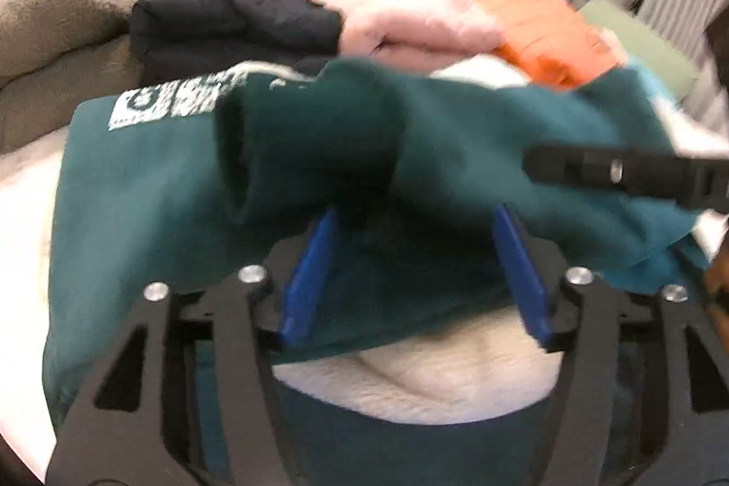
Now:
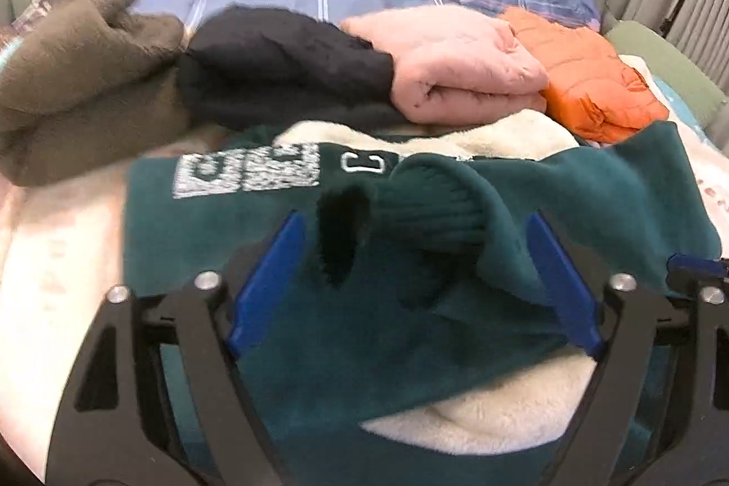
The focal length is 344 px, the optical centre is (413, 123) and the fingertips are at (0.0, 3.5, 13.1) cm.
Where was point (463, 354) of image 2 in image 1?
[393, 292]
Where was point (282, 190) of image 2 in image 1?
[207, 111]
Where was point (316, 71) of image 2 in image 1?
[263, 23]
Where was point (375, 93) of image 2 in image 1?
[323, 46]
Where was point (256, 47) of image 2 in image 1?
[205, 0]
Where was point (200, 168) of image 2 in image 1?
[136, 100]
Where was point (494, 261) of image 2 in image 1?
[414, 173]
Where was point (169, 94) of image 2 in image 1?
[123, 55]
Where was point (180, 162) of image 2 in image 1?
[119, 98]
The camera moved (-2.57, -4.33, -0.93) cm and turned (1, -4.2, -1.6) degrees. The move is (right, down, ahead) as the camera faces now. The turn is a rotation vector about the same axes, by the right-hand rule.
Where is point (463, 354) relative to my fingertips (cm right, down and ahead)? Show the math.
Match in image 1: (393, 292)
Lens distortion: too large to triangulate
Depth by eye ≈ 14.8 cm
Right of the camera ≈ 2.6 cm
Down from the camera ≈ 12.0 cm
From the fingertips = (right, down, depth) - fingertips = (2.6, 12.0, 14.8) - (0.0, 3.5, 13.1) = (2.6, 8.5, 1.7) cm
Would the fingertips close on that exact spot? no
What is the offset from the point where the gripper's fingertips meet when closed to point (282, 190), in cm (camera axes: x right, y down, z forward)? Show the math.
Match in image 1: (207, 111)
Lens distortion: too large to triangulate
Depth by eye ≈ 18.2 cm
Right of the camera ≈ -7.4 cm
Down from the camera ≈ 3.8 cm
From the fingertips = (right, down, depth) - fingertips = (-7.4, 3.8, 18.2) - (0.0, 3.5, 13.1) = (-7.4, 0.3, 5.1) cm
Would the fingertips close on that exact spot? no
